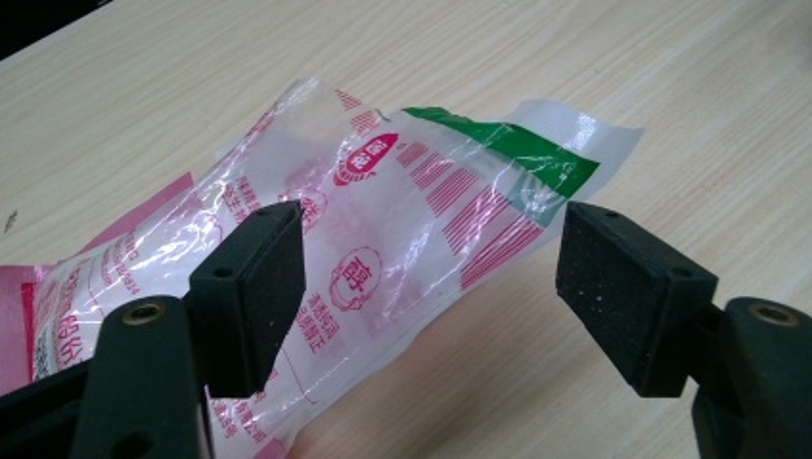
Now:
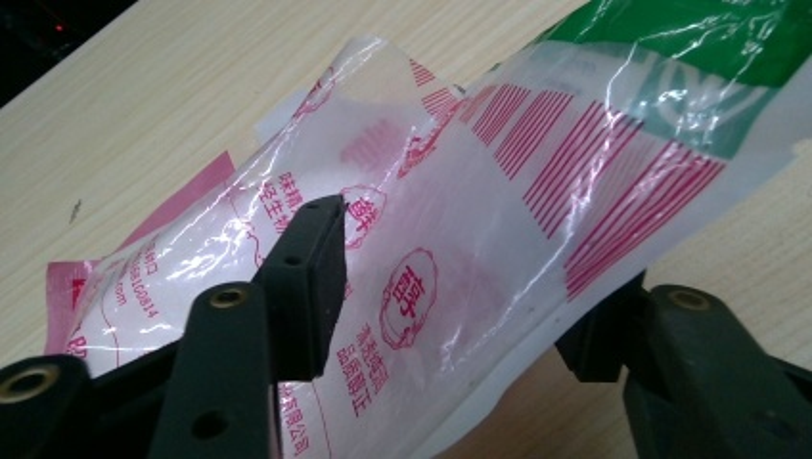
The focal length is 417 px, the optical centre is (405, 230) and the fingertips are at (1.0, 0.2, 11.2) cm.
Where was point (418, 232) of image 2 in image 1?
[364, 234]
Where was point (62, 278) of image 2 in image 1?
[11, 280]
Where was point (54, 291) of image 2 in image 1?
[4, 293]
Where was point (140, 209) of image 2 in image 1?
[88, 220]
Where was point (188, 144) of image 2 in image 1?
[138, 163]
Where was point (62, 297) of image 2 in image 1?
[12, 298]
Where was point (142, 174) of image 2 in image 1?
[89, 188]
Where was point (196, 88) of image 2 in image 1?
[144, 113]
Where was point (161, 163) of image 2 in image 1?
[110, 179]
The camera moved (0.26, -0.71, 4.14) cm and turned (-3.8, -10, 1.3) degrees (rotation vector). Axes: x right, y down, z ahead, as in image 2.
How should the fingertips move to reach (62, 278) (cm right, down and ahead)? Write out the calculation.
In image 1: (11, 280)
Lens distortion: small
With the camera's turn undone = (11, 280) rotated by (3.8, 10, -1.3) degrees = (133, 254)
Disparity in x = 133 - 62 = 71 px
Pixels from centre = 133 - 405 = -272 px
Depth = (focal length × move right - pixels from centre × move ahead) / disparity = (417 × 0.26 - (-272) × 4.14) / 71 = (108.42 - (-1126.08)) / 71 = 1234.5 / 71 = 17.4 cm
Right of the camera ≈ -14.5 cm
Down from the camera ≈ 2.1 cm
From the fingertips = (right, down, depth) - fingertips = (-14.5, 2.1, 17.4) - (1.0, 0.2, 11.2) = (-15.5, 1.9, 6.2) cm
Would the fingertips close on that exact spot? no
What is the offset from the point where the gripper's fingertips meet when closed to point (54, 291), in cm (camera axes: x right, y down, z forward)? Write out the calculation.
In image 1: (4, 293)
Lens distortion: small
With the camera's turn undone = (4, 293) rotated by (3.8, 10, -1.3) degrees = (128, 266)
Disparity in x = 128 - 54 = 74 px
Pixels from centre = 128 - 405 = -277 px
Depth = (focal length × move right - pixels from centre × move ahead) / disparity = (417 × 0.26 - (-277) × 4.14) / 74 = (108.42 - (-1146.78)) / 74 = 1255.2 / 74 = 17.0 cm
Right of the camera ≈ -14.5 cm
Down from the camera ≈ 2.5 cm
From the fingertips = (right, down, depth) - fingertips = (-14.5, 2.5, 17.0) - (1.0, 0.2, 11.2) = (-15.5, 2.3, 5.8) cm
Would the fingertips close on that exact spot? no
